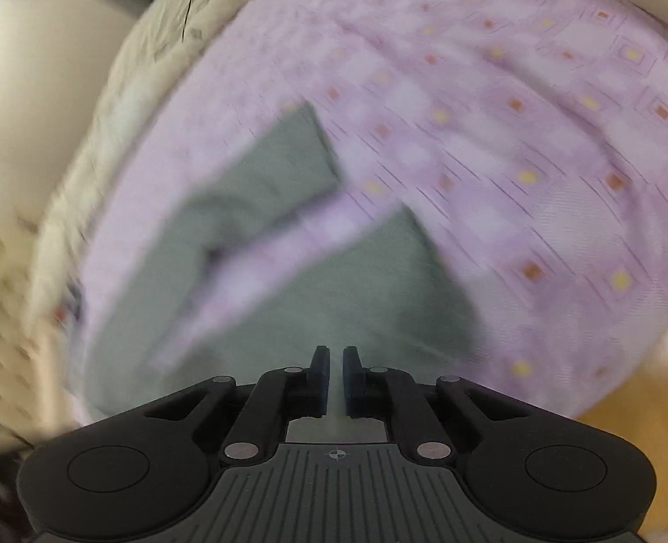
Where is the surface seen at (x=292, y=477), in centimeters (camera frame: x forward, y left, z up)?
(5.0, 0.7, -3.7)

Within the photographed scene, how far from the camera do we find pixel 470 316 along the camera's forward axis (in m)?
0.20

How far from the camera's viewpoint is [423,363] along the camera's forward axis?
210 millimetres

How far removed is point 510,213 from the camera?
199mm

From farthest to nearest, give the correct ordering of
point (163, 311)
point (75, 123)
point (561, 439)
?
point (75, 123), point (163, 311), point (561, 439)

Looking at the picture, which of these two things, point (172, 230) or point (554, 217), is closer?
point (554, 217)

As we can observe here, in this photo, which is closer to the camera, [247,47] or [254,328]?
[254,328]

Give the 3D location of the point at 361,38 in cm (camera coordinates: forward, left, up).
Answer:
(33.5, -3.4, 29.2)

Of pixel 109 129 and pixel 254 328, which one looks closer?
pixel 254 328

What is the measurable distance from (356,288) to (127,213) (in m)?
0.70

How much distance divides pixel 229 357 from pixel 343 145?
0.25 m

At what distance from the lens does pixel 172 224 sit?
48.0cm

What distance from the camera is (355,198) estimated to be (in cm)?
28.2

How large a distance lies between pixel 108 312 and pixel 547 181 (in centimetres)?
81.4

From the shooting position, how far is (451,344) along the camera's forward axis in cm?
20.4

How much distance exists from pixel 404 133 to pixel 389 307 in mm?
153

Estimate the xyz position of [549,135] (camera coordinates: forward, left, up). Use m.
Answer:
(0.187, -0.156, 0.101)

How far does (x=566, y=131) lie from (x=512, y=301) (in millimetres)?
134

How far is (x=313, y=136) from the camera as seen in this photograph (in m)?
0.33

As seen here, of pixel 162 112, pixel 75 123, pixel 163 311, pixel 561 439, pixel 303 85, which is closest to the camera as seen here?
pixel 561 439

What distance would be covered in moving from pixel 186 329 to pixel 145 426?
0.38m

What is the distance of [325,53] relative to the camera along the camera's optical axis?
0.37 meters

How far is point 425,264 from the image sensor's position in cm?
22.2
